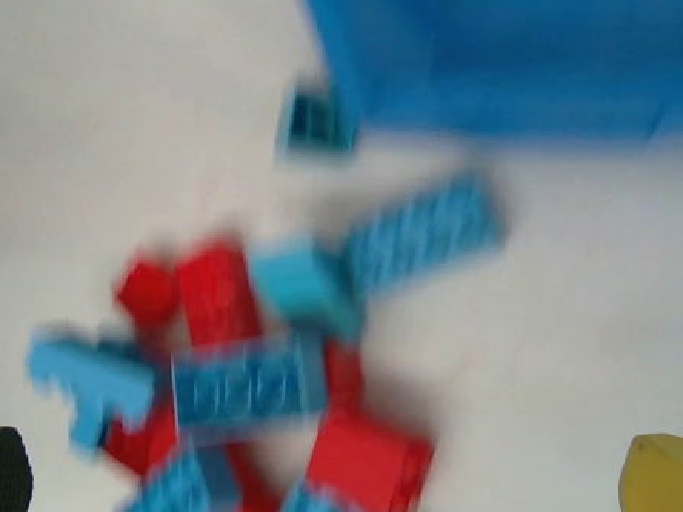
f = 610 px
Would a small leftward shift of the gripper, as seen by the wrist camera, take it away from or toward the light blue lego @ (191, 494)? toward
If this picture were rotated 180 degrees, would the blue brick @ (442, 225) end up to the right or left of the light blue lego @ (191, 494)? left
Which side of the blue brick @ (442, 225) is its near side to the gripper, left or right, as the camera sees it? left
